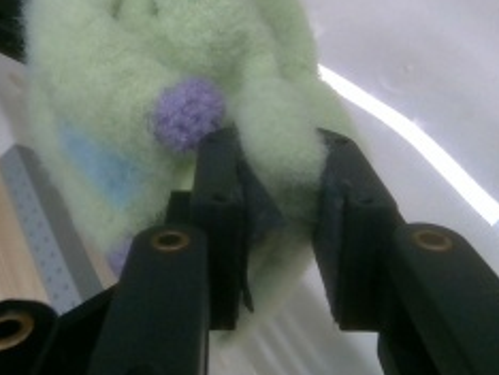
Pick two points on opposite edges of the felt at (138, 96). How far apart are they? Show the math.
Actual size ≈ 6.2 cm
Edge pixels: (27, 58), (322, 159)
Size in pixels = √((322 - 27)² + (159 - 58)²) = 312 px
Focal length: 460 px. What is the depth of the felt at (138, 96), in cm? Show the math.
Depth = focal length × actual size / size in pixels = 460 × 6.2 / 312 = 9.1 cm
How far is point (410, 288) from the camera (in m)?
0.06
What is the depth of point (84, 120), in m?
0.09
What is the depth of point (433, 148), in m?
0.19
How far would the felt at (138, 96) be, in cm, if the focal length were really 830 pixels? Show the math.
Depth = focal length × actual size / size in pixels = 830 × 6.2 / 312 = 16.5 cm
